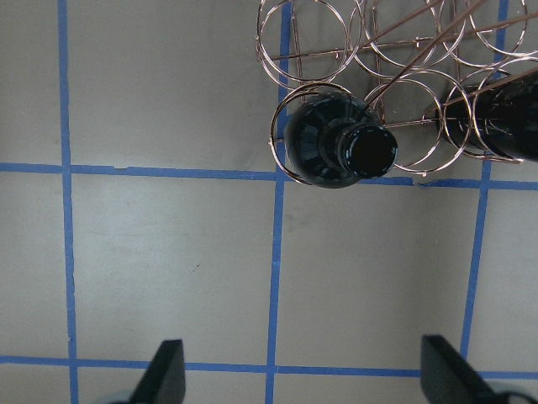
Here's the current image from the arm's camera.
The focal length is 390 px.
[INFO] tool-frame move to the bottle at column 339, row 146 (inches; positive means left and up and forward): [-0.9, +3.3, +2.1]
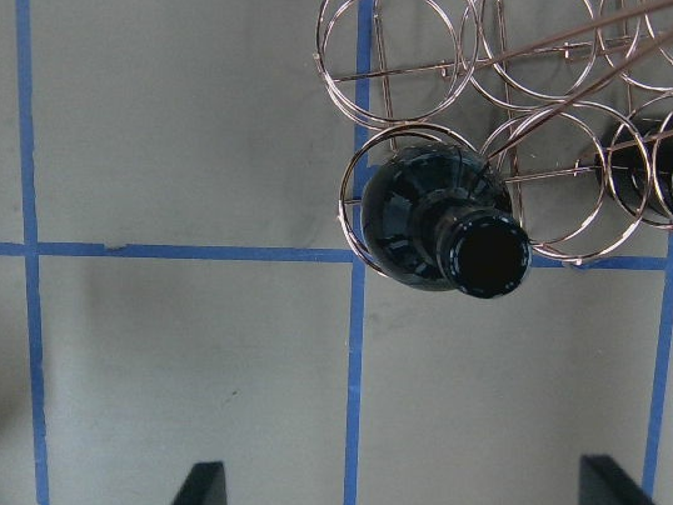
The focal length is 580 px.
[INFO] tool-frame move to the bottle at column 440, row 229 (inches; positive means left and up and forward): [-0.7, +2.5, +1.9]
